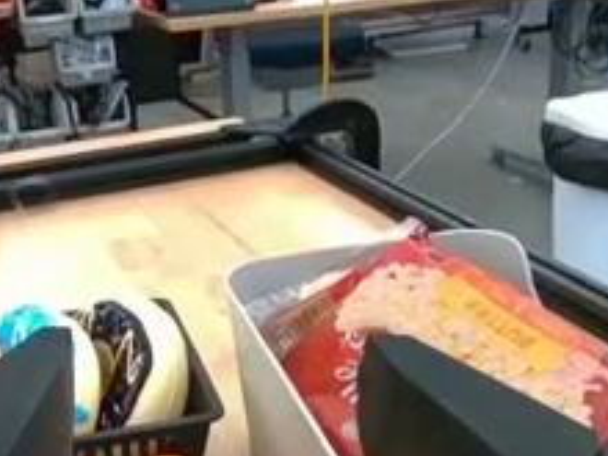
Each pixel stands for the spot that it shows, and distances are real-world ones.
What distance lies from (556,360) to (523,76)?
4023 mm

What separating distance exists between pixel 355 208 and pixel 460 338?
1.102 ft

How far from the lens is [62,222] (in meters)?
0.669

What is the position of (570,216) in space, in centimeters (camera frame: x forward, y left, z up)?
(183.5, -49.1, 2.2)

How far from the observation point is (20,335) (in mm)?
348

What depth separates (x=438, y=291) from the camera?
37.5 cm

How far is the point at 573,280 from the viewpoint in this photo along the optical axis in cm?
52.9

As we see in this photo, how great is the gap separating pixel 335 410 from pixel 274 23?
6.574 ft

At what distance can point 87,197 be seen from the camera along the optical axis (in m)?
0.722

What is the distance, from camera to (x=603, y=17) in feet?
10.480

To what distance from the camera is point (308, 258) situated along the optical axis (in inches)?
15.93

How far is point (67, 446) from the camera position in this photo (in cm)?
9.3

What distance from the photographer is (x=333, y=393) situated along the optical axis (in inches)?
13.99

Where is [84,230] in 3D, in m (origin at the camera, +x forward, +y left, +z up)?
(0.655, 0.165, -0.002)

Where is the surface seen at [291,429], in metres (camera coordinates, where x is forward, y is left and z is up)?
(0.306, 0.006, -0.067)

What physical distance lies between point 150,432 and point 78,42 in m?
2.002
